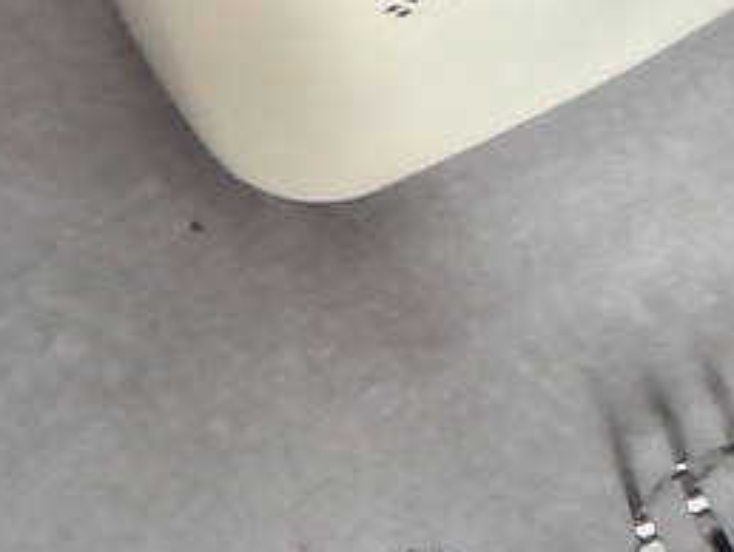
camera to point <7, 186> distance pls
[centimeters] about 43.3 centimeters
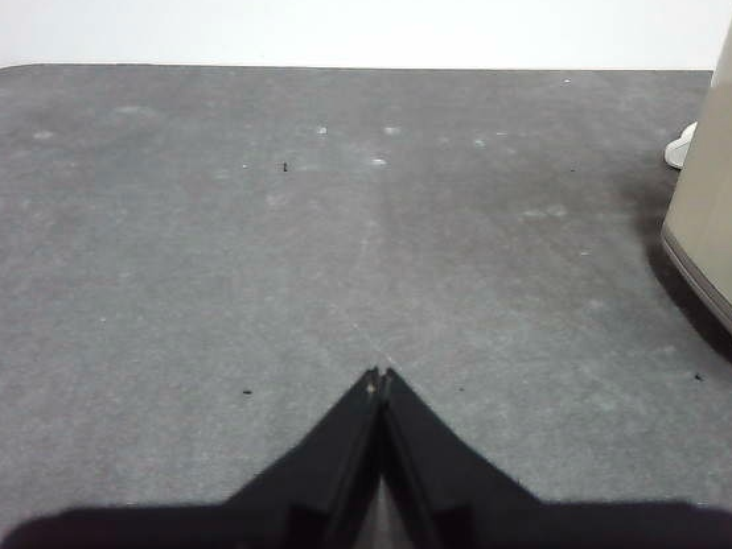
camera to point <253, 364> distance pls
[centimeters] about 29.7 centimeters
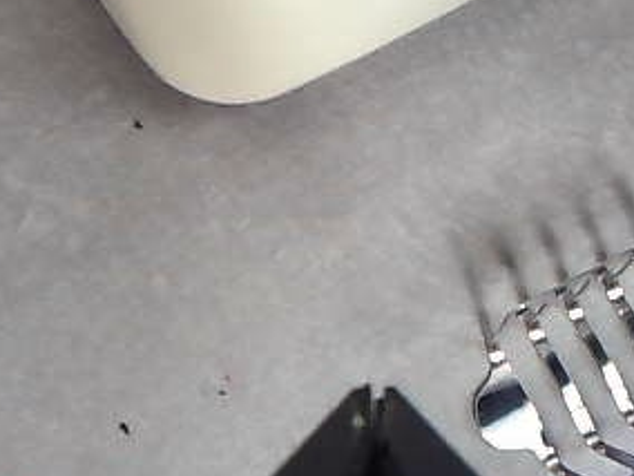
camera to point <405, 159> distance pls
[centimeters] about 42.6 centimeters
